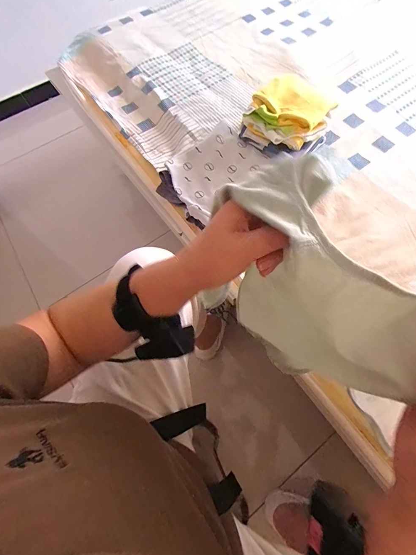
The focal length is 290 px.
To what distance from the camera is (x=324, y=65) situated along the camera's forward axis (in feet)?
2.253

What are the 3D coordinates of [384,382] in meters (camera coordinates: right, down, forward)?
(0.140, 0.082, 0.235)

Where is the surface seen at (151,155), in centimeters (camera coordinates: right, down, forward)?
(-12.9, -27.9, 65.6)

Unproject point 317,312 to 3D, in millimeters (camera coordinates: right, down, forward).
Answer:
(99, 30, 262)

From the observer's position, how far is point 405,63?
0.659 m

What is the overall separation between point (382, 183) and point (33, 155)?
4.842ft

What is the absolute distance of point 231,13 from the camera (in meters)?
0.772

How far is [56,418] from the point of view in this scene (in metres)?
0.254

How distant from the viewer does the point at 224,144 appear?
0.588m

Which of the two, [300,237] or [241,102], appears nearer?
[300,237]

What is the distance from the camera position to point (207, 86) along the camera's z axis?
708 millimetres

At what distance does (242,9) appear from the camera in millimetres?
784

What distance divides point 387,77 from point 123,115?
650mm

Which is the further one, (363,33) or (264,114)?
(363,33)

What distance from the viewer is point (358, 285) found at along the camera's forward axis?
22.3cm

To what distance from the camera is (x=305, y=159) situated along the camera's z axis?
224 mm

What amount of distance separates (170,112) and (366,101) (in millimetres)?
457

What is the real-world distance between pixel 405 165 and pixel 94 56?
842 mm

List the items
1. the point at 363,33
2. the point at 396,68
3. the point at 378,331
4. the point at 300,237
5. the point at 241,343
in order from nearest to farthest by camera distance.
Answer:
the point at 300,237
the point at 378,331
the point at 396,68
the point at 363,33
the point at 241,343

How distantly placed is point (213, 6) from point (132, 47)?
0.861ft

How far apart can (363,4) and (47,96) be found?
153.3 centimetres

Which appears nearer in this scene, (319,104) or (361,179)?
(319,104)

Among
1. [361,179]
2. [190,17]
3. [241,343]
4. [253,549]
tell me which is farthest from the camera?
[241,343]
